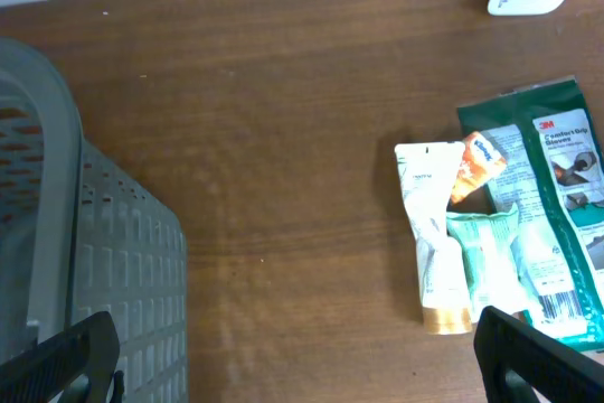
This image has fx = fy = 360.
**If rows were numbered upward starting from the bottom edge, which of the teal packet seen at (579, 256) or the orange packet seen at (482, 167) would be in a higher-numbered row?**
the orange packet

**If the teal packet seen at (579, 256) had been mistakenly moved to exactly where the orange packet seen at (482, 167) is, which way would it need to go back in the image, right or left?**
right

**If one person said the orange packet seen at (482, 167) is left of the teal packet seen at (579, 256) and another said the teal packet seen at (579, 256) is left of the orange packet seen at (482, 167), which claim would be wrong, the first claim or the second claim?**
the second claim

